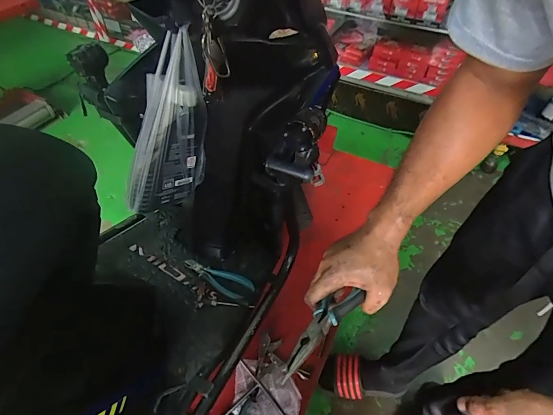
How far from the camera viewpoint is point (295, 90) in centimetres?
60.2

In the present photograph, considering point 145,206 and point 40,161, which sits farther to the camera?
point 145,206

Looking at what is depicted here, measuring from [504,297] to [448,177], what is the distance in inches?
9.77

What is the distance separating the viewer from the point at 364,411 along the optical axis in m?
0.959

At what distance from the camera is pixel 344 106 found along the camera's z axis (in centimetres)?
176.7

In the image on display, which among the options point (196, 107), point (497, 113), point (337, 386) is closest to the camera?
point (497, 113)

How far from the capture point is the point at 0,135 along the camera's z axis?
361 millimetres

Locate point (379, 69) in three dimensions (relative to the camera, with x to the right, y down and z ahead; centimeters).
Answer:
(50.3, -67.2, 160.5)

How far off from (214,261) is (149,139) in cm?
34.5

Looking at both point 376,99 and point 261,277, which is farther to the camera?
point 376,99

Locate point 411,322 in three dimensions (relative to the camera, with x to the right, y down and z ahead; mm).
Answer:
(338, 290, 830)

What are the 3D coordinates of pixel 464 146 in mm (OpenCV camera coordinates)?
(221, -72, 388)

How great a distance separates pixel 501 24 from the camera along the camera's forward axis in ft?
0.955

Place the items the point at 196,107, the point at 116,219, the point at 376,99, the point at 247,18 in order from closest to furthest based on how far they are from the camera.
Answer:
the point at 247,18 < the point at 196,107 < the point at 116,219 < the point at 376,99

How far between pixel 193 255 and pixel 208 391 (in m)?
0.316

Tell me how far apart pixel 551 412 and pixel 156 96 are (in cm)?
63.0

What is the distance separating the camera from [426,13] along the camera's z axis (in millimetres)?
1367

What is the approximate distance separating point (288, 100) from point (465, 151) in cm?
33.1

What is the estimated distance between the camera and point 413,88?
5.166ft

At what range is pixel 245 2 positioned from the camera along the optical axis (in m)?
0.451

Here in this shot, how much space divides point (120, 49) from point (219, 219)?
2018 millimetres

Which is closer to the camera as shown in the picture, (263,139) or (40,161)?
(40,161)

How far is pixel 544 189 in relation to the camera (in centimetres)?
42.6
